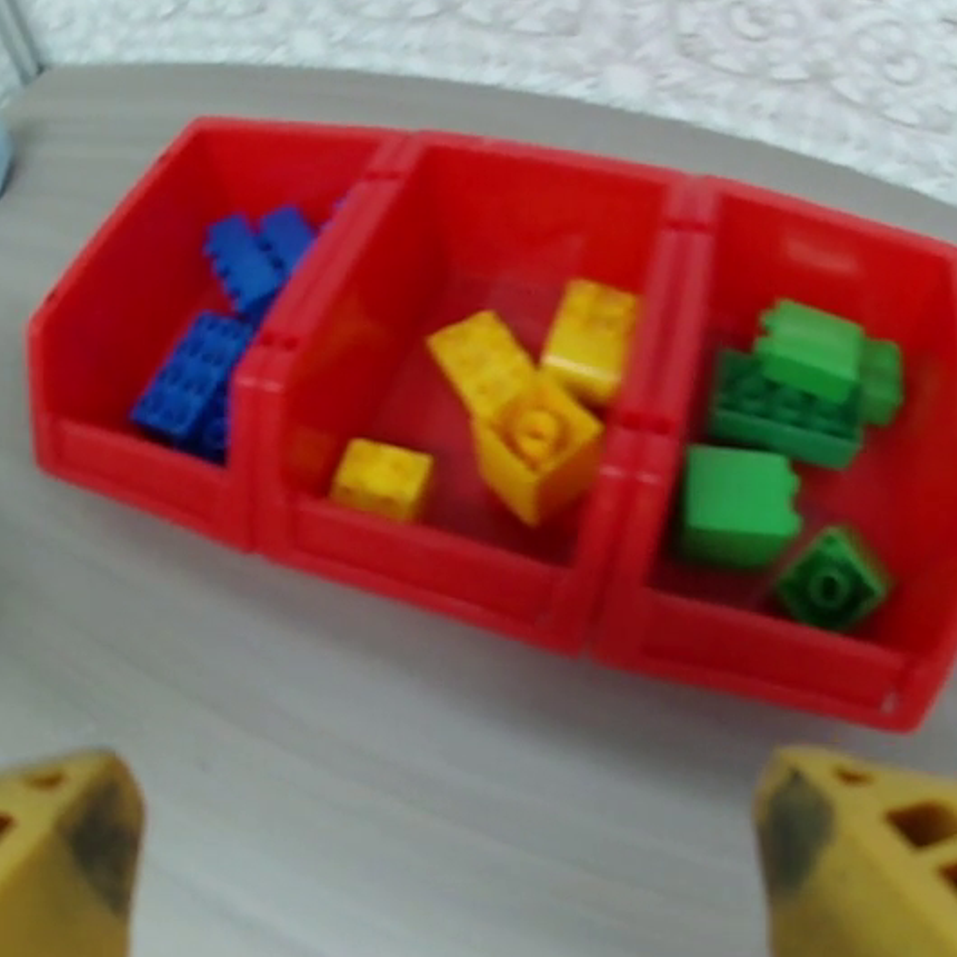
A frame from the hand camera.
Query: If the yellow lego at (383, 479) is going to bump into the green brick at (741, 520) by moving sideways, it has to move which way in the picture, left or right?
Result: right
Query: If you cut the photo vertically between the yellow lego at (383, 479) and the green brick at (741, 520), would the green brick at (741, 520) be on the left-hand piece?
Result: no
